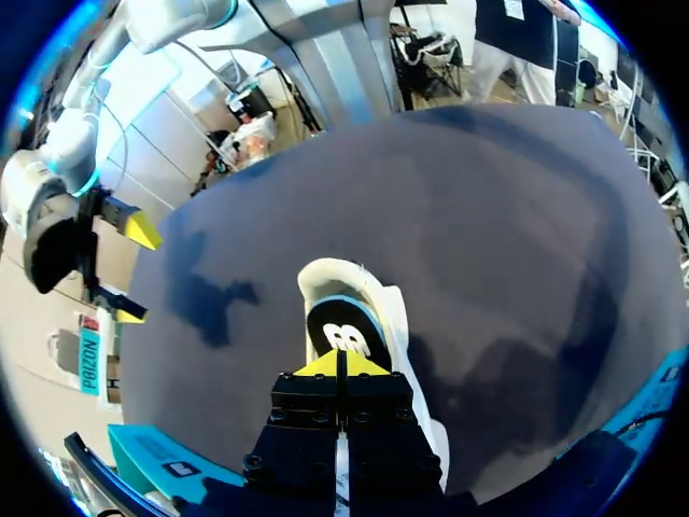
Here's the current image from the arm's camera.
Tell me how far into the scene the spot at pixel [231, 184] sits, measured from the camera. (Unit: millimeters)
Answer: 490
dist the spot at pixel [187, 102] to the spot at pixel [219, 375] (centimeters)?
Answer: 308.7
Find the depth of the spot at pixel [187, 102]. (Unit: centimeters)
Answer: 175.0
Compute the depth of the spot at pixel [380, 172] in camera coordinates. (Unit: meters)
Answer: 0.341
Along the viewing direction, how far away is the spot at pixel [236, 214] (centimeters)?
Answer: 42.8
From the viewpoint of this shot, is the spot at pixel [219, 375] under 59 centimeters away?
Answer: Yes.
